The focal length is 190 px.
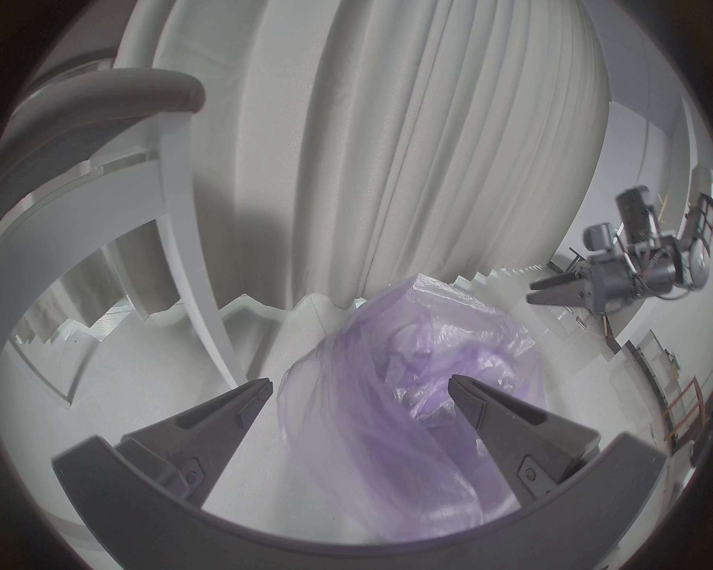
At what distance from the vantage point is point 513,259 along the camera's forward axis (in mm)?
1068

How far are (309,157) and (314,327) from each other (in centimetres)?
39.5

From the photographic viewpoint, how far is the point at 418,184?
38.4 centimetres

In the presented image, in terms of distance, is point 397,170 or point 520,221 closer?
point 397,170

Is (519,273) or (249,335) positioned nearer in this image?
(249,335)

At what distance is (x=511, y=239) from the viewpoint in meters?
0.837

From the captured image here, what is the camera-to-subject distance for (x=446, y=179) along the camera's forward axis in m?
0.436

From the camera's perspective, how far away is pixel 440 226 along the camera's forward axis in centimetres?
53.0

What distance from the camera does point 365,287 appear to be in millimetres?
558

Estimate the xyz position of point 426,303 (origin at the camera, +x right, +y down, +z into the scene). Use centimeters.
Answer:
(9.4, 2.3, 24.7)

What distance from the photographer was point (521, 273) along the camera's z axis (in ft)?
4.278

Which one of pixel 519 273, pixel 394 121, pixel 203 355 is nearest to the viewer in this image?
pixel 394 121

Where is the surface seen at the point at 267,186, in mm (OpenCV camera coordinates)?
(-161, -183, 310)

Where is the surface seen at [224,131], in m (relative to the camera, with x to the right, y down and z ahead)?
(-0.224, -0.265, 0.232)

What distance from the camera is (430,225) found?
1.700 feet

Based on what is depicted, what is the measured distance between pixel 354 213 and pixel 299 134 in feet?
0.614

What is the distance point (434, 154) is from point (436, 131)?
0.162 feet

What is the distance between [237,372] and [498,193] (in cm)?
87.2

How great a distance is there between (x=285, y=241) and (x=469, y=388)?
14.83 inches

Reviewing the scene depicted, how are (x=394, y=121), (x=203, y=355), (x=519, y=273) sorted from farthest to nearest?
(x=519, y=273)
(x=203, y=355)
(x=394, y=121)

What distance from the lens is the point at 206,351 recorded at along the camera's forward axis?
36.1 cm

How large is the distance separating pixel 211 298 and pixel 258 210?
23.5 cm

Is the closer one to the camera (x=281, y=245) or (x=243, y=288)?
(x=281, y=245)
